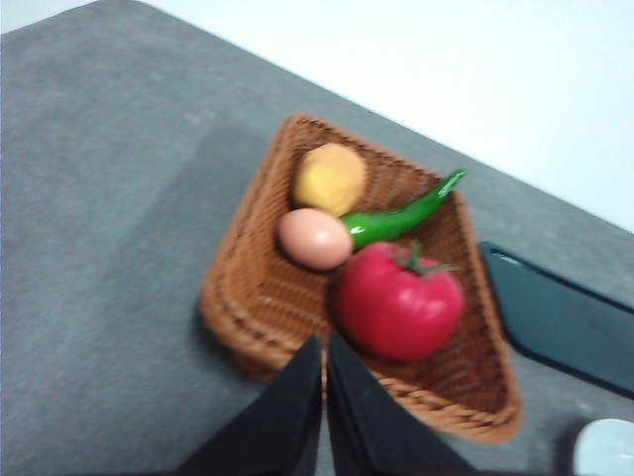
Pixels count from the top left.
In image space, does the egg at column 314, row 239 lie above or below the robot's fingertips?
above
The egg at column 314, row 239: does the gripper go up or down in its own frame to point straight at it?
down
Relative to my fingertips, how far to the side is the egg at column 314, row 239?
left 0.8 cm
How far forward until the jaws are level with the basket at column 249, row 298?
16.3 cm
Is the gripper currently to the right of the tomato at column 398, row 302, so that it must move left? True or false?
false
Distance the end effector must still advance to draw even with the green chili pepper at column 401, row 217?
29.2 cm
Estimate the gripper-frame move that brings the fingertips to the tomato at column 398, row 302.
right 4.4 cm, then down 6.0 cm, then forward 13.5 cm
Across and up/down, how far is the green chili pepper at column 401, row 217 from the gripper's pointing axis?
right 7.0 cm, then down 5.7 cm
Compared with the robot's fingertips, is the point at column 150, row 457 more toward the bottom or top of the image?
bottom
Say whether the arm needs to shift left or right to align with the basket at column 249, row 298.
left
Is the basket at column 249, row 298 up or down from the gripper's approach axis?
down
